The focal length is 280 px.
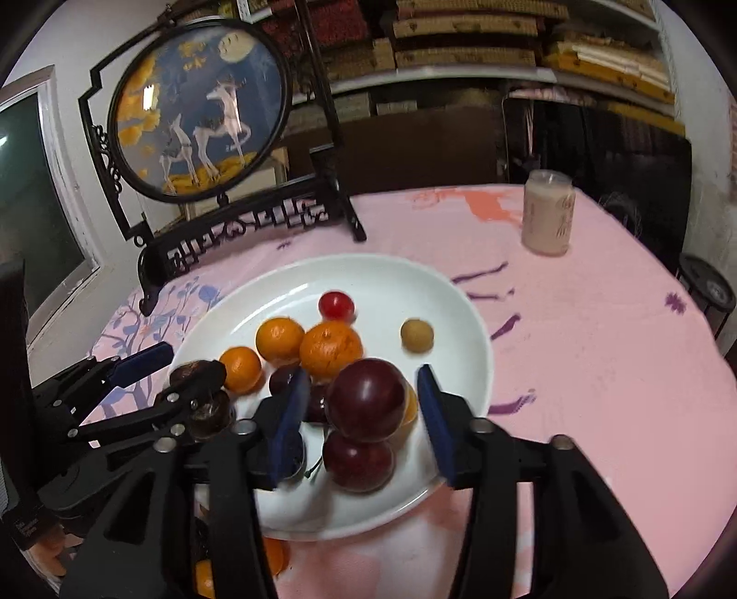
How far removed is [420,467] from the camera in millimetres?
133

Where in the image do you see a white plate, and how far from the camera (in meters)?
[461, 300], 0.207 meters

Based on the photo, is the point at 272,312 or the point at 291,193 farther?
the point at 291,193

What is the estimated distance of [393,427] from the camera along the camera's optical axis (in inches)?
4.41

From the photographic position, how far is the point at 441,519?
0.12m

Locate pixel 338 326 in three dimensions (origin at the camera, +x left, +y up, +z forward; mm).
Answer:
(18, -17, 200)

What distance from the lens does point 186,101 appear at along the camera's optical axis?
273mm

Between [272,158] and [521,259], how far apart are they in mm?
1048

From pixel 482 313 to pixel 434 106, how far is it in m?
1.00

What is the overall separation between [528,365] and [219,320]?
274mm

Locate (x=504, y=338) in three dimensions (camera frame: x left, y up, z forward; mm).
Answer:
(-111, -29, 205)

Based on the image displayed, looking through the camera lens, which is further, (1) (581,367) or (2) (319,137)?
(2) (319,137)

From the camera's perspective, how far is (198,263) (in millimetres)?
446

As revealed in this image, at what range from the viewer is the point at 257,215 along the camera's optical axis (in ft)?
1.34

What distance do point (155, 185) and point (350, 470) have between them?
18.05 inches

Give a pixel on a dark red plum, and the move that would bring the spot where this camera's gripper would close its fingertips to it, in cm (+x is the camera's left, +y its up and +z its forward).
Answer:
(366, 399), offset (0.0, -0.1, -2.4)

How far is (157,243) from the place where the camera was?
382 millimetres

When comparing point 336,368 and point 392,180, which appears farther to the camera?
point 392,180

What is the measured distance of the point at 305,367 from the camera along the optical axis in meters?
0.19
